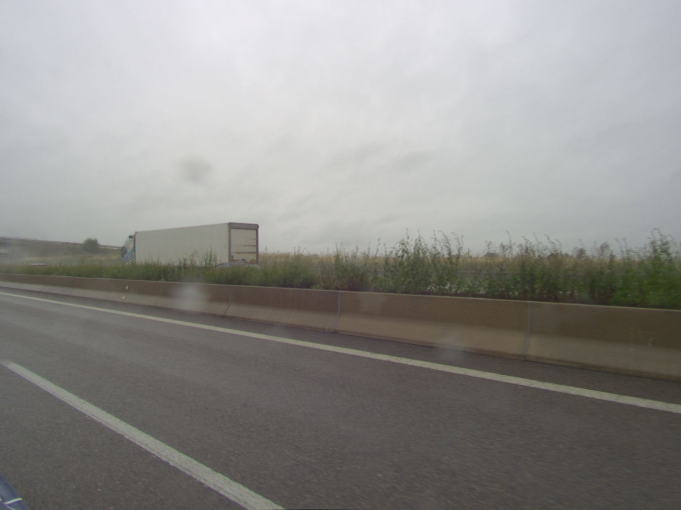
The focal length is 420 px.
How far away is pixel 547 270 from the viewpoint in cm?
714

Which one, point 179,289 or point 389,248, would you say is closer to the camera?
point 389,248

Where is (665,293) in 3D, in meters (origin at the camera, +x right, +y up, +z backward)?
(4.36, -0.50, -5.98)

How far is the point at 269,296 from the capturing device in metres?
9.70

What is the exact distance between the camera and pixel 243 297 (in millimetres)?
10225

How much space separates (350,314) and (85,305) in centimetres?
1097

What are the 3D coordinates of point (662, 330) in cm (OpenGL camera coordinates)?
(389, -88, -540)

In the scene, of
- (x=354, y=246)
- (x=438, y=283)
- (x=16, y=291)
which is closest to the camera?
(x=438, y=283)

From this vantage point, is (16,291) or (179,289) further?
(16,291)

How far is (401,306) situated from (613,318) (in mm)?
3079

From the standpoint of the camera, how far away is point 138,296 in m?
13.5

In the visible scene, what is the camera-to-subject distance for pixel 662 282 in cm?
619

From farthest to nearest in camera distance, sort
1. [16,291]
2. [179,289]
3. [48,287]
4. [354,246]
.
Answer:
[16,291]
[48,287]
[179,289]
[354,246]

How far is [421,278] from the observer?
852cm

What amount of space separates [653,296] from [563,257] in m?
1.22

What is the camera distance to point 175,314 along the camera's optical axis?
1175cm

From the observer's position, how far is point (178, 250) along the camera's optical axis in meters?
32.1

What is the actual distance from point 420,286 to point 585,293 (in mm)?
2685

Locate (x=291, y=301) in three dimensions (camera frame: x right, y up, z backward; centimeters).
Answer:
(-109, -99, -935)

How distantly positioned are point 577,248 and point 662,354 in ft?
7.46

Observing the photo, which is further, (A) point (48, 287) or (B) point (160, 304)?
(A) point (48, 287)

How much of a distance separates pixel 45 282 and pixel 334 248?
1683 centimetres

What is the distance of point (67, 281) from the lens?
57.3ft
